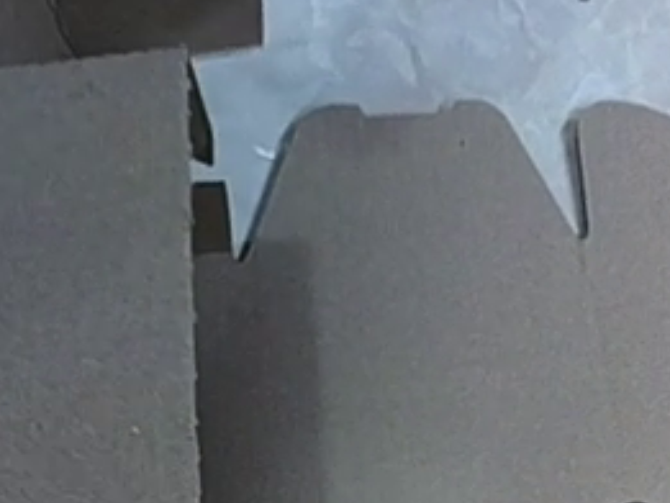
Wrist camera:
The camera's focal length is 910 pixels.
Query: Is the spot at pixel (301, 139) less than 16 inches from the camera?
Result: Yes
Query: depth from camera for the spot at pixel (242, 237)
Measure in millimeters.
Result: 262 millimeters or so.
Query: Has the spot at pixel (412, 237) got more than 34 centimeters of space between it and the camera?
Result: No
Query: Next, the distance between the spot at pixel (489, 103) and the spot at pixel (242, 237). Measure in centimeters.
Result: About 9.0 centimeters apart.
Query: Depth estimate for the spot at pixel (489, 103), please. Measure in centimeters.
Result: Roughly 28.4 centimeters from the viewpoint.
